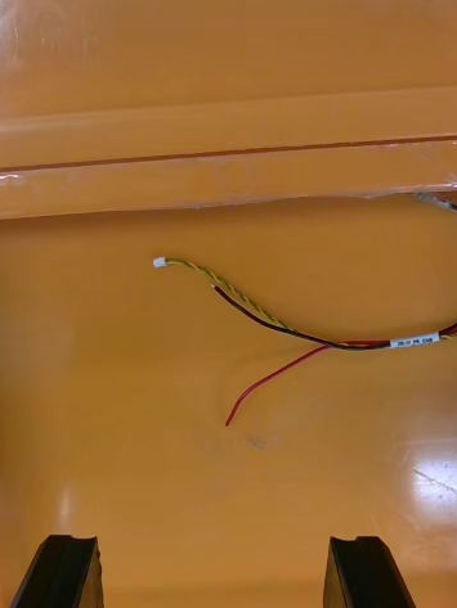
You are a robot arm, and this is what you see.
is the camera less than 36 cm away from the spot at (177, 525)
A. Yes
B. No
A
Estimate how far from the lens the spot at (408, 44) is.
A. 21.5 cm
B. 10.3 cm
A
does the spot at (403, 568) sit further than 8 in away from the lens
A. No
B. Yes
B
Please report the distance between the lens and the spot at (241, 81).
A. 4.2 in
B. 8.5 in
B
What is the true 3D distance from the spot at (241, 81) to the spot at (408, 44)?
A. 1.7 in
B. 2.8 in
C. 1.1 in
B
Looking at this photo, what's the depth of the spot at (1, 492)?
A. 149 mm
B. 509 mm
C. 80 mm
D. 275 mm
D
